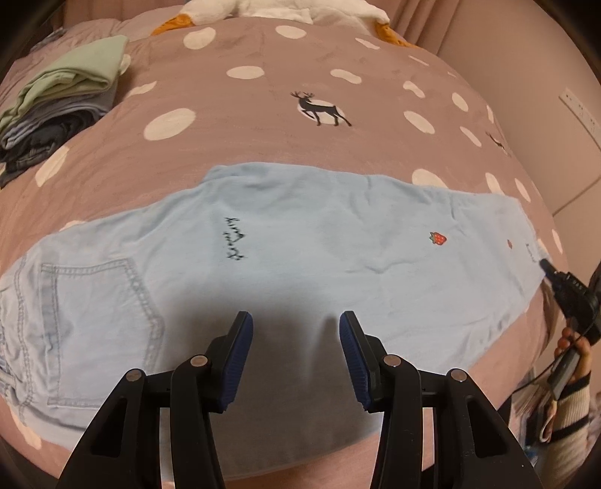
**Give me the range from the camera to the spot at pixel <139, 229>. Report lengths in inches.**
5.1 in

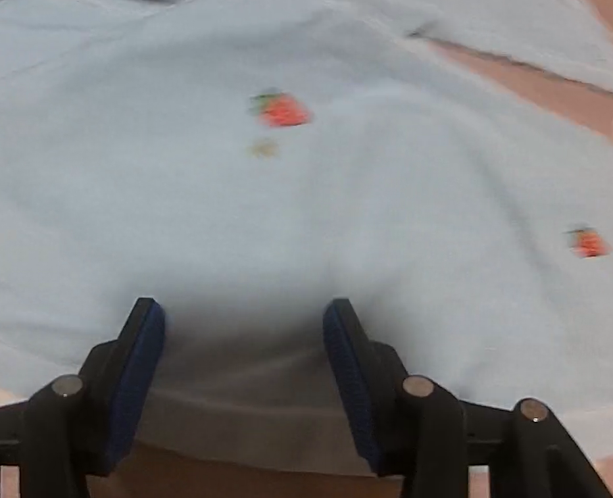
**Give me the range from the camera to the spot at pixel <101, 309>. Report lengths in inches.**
4.4 in

